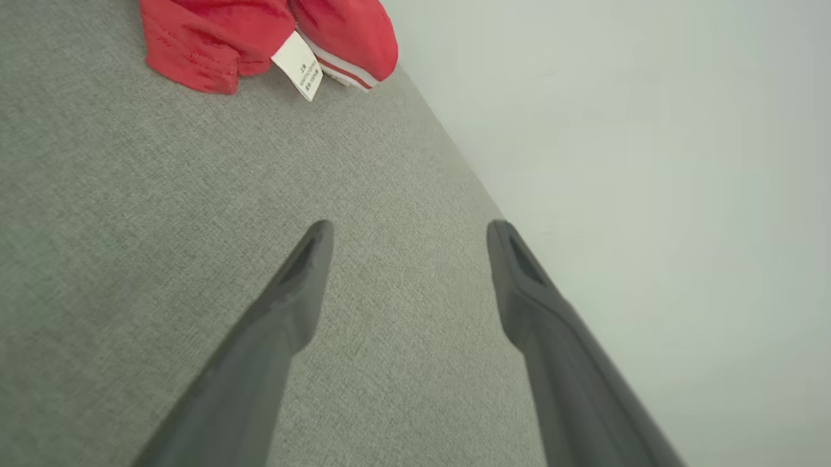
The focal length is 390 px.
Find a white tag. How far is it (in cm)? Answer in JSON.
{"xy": [294, 58], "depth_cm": 21.2}
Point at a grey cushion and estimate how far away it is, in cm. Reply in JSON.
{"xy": [113, 194], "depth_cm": 14.2}
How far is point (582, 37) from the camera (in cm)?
52.4
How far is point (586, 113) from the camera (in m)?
0.574
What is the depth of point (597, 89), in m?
0.553
